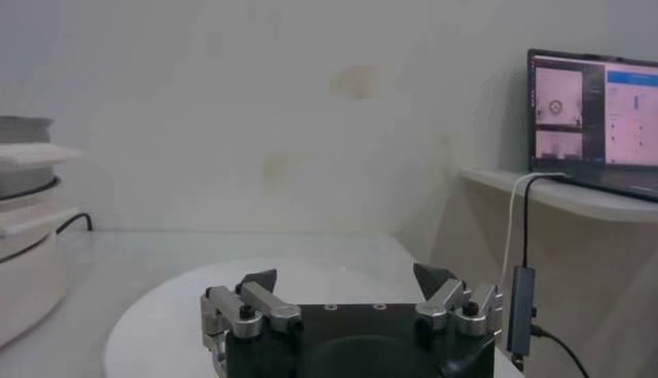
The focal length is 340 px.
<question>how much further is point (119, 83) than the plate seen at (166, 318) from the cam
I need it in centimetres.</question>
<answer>25.9</answer>
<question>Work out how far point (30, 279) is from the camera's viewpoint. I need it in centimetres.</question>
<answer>34.6</answer>
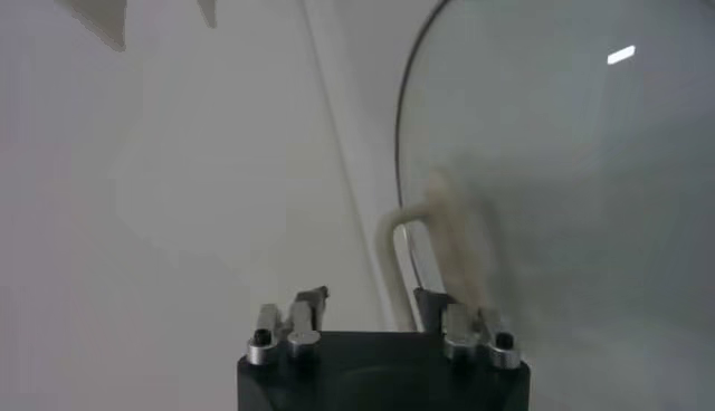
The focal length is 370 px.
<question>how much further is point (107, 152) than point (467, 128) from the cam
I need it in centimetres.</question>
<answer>26.0</answer>
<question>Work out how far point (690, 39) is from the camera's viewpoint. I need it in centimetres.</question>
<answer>10.5</answer>
